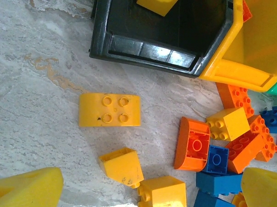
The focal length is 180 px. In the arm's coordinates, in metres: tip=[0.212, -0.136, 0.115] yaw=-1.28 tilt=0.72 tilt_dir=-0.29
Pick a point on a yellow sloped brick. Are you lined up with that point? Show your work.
Yellow sloped brick: at (122, 167)
Going straight down, the gripper lands at: (116, 160)
Gap right in the image ≈ 0.006 m
Gap up in the image ≈ -0.006 m
Image right, in the arm's axes = (cos(yaw), sin(yaw)) = (cos(-1.28), sin(-1.28)) = (0.287, -0.958)
Image up, in the arm's axes = (-sin(yaw), cos(yaw)) = (0.958, 0.287)
Move = gap right · image right + gap up · image up = 0.006 · (0.287, -0.958) + (-0.006) · (0.958, 0.287) = (-0.004, -0.007) m
Target = tip + move = (0.212, -0.136) + (-0.004, -0.007) = (0.208, -0.143) m
Distance to move = √((-0.004)² + (-0.007)²) = 0.008 m
Lined up (within 0.02 m)? 0.008 < 0.02, so yes
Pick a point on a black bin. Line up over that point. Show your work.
Black bin: at (151, 48)
Going straight down, the gripper lands at: (116, 160)
Gap right in the image ≈ 0.029 m
Gap up in the image ≈ 0.104 m
Image right, in the arm's axes = (cos(yaw), sin(yaw)) = (cos(-1.28), sin(-1.28)) = (0.287, -0.958)
Image up, in the arm's axes = (-sin(yaw), cos(yaw)) = (0.958, 0.287)
Move = gap right · image right + gap up · image up = 0.029 · (0.287, -0.958) + 0.104 · (0.958, 0.287) = (0.108, 0.002) m
Target = tip + move = (0.212, -0.136) + (0.108, 0.002) = (0.320, -0.134) m
Distance to move = √(0.108² + 0.002²) = 0.108 m
Lined up to begin with (within 0.02 m)? 0.108 ≥ 0.02, so no
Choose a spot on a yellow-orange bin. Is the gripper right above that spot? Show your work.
Yellow-orange bin: at (239, 73)
Going straight down, the gripper lands at: (116, 160)
Gap right in the image ≈ 0.147 m
Gap up in the image ≈ 0.097 m
Image right, in the arm's axes = (cos(yaw), sin(yaw)) = (cos(-1.28), sin(-1.28)) = (0.287, -0.958)
Image up, in the arm's axes = (-sin(yaw), cos(yaw)) = (0.958, 0.287)
Move = gap right · image right + gap up · image up = 0.147 · (0.287, -0.958) + 0.097 · (0.958, 0.287) = (0.135, -0.113) m
Target = tip + move = (0.212, -0.136) + (0.135, -0.113) = (0.347, -0.249) m
Distance to move = √(0.135² + (-0.113)²) = 0.176 m
Lined up (within 0.02 m)? 0.176 ≥ 0.02, so no
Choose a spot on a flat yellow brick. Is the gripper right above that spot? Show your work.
Flat yellow brick: at (109, 110)
Going straight down, the gripper lands at: (116, 160)
Gap right in the image ≈ -0.004 m
Gap up in the image ≈ 0.046 m
Image right, in the arm's axes = (cos(yaw), sin(yaw)) = (cos(-1.28), sin(-1.28)) = (0.287, -0.958)
Image up, in the arm's axes = (-sin(yaw), cos(yaw)) = (0.958, 0.287)
Move = gap right · image right + gap up · image up = -0.004 · (0.287, -0.958) + 0.046 · (0.958, 0.287) = (0.043, 0.017) m
Target = tip + move = (0.212, -0.136) + (0.043, 0.017) = (0.255, -0.119) m
Distance to move = √(0.043² + 0.017²) = 0.046 m
Lined up (within 0.02 m)? 0.046 ≥ 0.02, so no
